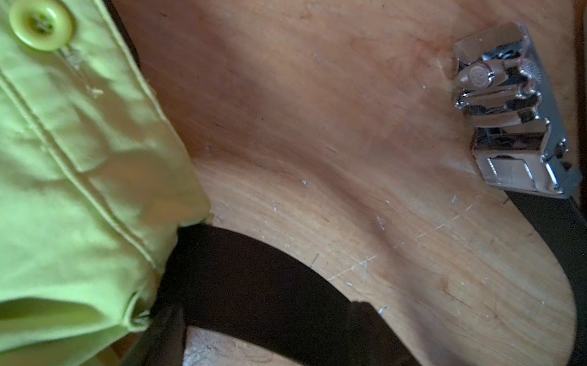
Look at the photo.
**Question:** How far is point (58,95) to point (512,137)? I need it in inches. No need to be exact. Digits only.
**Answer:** 8

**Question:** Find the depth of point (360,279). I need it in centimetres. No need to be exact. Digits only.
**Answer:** 19

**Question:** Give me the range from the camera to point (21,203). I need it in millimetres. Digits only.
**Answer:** 81

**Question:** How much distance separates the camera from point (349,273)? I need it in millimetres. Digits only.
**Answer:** 184

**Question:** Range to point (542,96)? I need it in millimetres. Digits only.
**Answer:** 153

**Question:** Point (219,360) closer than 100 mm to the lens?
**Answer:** nope

